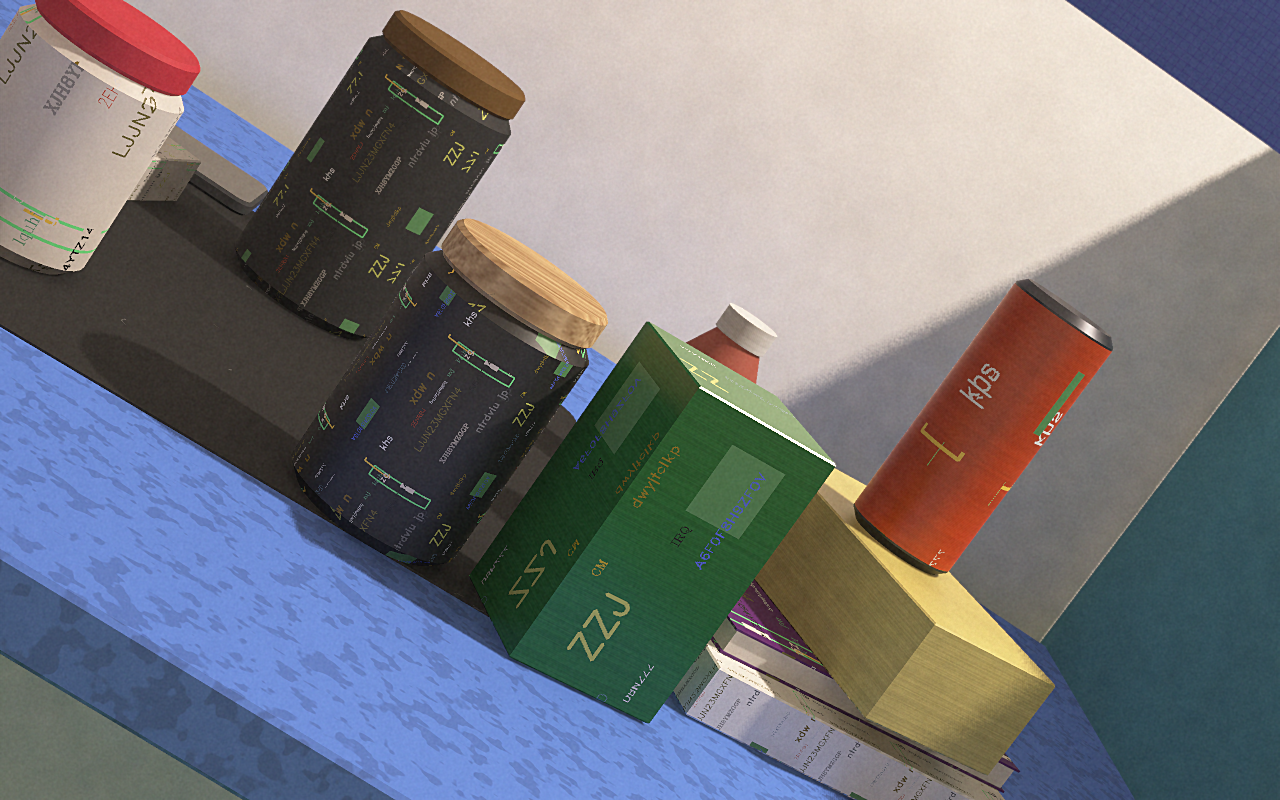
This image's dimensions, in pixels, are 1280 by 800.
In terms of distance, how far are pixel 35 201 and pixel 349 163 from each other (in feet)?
0.74

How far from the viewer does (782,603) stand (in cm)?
107.1

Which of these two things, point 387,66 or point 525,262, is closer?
point 525,262

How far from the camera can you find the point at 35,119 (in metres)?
0.94

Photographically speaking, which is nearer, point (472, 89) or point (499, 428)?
point (499, 428)

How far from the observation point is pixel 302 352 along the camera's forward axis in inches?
43.91

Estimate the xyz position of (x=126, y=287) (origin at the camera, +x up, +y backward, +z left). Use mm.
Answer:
(49, -1032, 224)

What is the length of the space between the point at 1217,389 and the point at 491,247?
84.3 centimetres

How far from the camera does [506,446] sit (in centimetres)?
92.4

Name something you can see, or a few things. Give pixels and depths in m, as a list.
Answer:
- can [982,427]: 1.049 m
- box [901,635]: 1.002 m

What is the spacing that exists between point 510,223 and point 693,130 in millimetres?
136

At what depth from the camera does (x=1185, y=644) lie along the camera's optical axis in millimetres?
1441

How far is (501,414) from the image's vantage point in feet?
3.00

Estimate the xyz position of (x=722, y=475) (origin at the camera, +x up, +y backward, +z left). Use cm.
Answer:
(-2.9, -90.8, -3.2)

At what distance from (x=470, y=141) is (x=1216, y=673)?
556 mm

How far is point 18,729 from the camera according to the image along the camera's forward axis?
1653mm

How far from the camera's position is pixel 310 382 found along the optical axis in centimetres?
107.9

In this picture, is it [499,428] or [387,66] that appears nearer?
[499,428]
